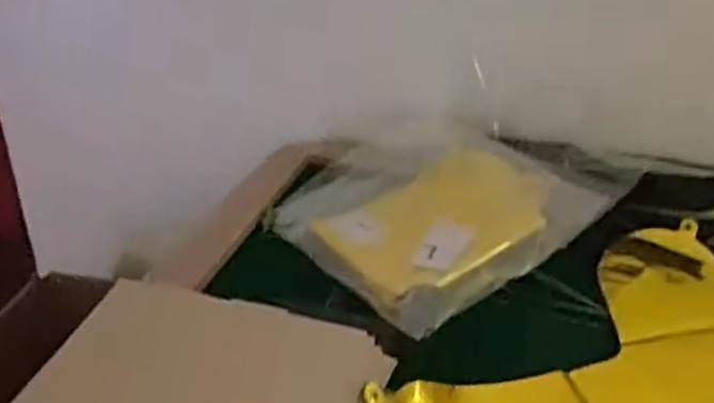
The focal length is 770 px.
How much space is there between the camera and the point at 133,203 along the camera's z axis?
71.8 cm

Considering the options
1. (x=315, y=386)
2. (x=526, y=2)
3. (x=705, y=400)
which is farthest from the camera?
(x=526, y=2)

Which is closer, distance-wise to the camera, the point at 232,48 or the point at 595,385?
the point at 595,385

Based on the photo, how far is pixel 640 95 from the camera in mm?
810

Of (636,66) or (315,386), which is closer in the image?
(315,386)

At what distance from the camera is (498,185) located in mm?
765

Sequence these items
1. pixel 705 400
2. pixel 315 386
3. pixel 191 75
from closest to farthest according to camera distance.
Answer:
1. pixel 705 400
2. pixel 315 386
3. pixel 191 75

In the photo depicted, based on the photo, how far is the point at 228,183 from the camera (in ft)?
2.584

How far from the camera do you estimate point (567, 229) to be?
27.31 inches

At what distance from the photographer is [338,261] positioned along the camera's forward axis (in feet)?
2.255

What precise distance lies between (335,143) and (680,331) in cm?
39.9

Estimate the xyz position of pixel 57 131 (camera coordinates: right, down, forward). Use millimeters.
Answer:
(-271, -63, 696)

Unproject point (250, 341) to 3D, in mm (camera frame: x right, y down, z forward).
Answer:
(-92, 120, 661)

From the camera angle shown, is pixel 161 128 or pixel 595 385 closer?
pixel 595 385

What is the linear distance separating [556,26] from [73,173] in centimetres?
52.4

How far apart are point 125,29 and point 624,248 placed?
50.7 centimetres

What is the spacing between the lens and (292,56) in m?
0.821

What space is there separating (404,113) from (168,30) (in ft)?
0.897

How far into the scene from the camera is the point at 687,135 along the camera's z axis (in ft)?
2.613

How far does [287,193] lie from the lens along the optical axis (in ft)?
2.613

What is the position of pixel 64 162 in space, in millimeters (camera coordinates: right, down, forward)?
(-262, -35, 690)

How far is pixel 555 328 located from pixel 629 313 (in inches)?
2.61

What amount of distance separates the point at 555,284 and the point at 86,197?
16.56 inches
